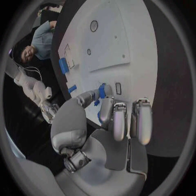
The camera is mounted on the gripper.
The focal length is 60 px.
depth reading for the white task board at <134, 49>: 7 centimeters
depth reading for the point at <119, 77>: 11 centimeters
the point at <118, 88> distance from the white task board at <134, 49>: 7 centimeters
